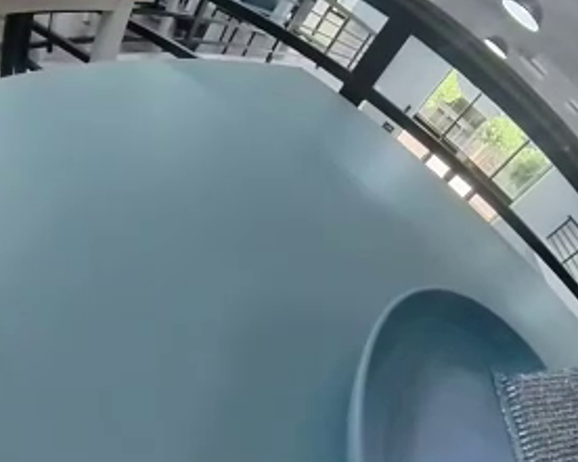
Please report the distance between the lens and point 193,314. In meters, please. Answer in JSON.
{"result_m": 0.144}
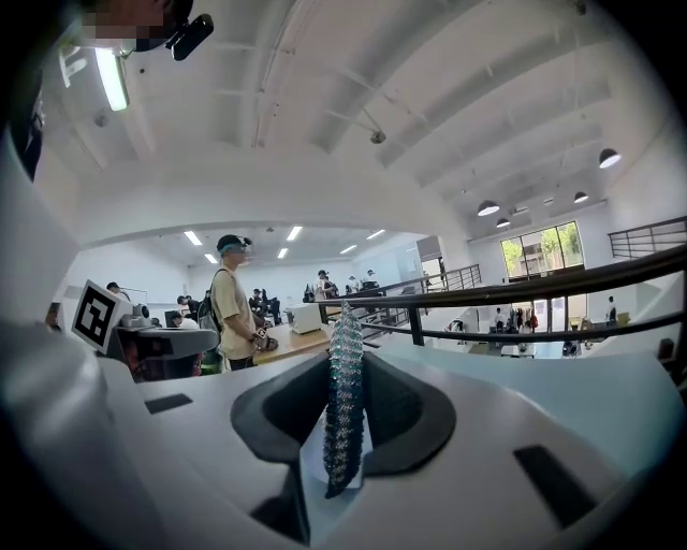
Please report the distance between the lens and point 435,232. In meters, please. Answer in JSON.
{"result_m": 4.336}
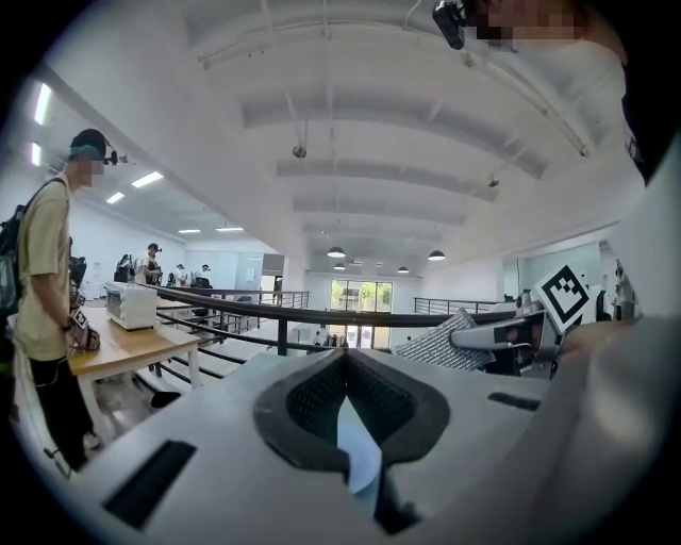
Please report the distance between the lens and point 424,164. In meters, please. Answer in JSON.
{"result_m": 2.881}
